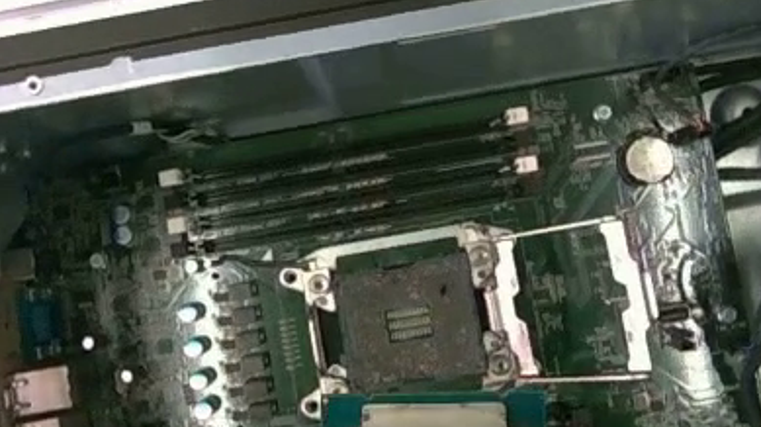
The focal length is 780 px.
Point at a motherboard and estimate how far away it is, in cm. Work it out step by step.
Location: (523, 237)
Opposite edges: (18, 319), (744, 319)
Apparent size = 744 - 18 = 726 px
True size: about 30.8 cm
Distance = focal length * true size / apparent size = 780 * 30.8 / 726 = 33.1 cm
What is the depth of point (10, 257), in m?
0.31
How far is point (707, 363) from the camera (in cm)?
32.9
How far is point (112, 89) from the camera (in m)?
0.19
